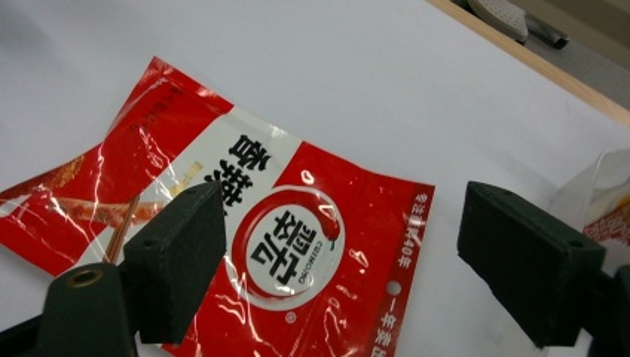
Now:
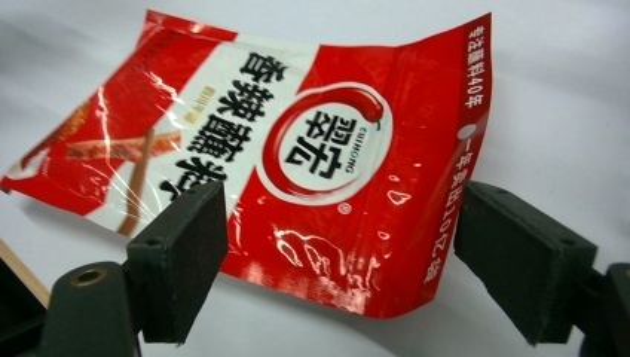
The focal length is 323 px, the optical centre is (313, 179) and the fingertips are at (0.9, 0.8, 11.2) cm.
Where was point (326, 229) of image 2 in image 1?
[271, 335]
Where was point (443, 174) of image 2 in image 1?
[371, 323]
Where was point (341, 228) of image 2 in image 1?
[284, 336]
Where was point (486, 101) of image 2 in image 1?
[412, 268]
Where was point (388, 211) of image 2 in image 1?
[325, 330]
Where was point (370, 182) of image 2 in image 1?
[315, 297]
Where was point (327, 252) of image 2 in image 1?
[269, 356]
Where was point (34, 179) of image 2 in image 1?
[7, 223]
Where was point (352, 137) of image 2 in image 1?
[310, 249]
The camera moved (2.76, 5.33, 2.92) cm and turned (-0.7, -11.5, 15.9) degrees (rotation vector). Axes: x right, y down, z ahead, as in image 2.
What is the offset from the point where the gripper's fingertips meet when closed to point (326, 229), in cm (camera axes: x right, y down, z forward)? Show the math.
Match in image 1: (271, 335)
Lens distortion: small
Corrected for the turn = (271, 335) rotated by (0.7, 11.5, -15.9) degrees = (379, 328)
Parallax in y = 328 - 229 = 99 px
Pixels from centre = 328 - 179 = 149 px
Depth = (focal length * move down - pixels from centre * move ahead) / parallax = (323 * 5.33 - 149 * 2.92) / 99 = (1721.59 - 435.08) / 99 = 1286.51 / 99 = 13.0 cm
Right of the camera = (x - centre x) * depth / focal length = (326 - 313) * 13.0 / 323 = 0.5 cm
Down from the camera = (y - centre y) * depth / focal length = (229 - 179) * 13.0 / 323 = 2.0 cm
Offset = (right, down, depth) - fingertips = (0.5, 2.0, 13.0) - (0.9, 0.8, 11.2) = (-0.4, 1.2, 1.8) cm
Between the fingers? maybe
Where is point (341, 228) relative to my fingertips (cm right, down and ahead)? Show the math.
Match in image 1: (284, 336)
Lens distortion: small
Corrected for the turn = (284, 336) rotated by (0.7, 11.5, -15.9) degrees = (392, 327)
Parallax in y = 327 - 228 = 99 px
Pixels from centre = 327 - 179 = 148 px
Depth = (focal length * move down - pixels from centre * move ahead) / parallax = (323 * 5.33 - 148 * 2.92) / 99 = (1721.59 - 432.16) / 99 = 1289.43 / 99 = 13.0 cm
Right of the camera = (x - centre x) * depth / focal length = (341 - 313) * 13.0 / 323 = 1.1 cm
Down from the camera = (y - centre y) * depth / focal length = (228 - 179) * 13.0 / 323 = 2.0 cm
Offset = (right, down, depth) - fingertips = (1.1, 2.0, 13.0) - (0.9, 0.8, 11.2) = (0.2, 1.2, 1.8) cm
Between the fingers? maybe
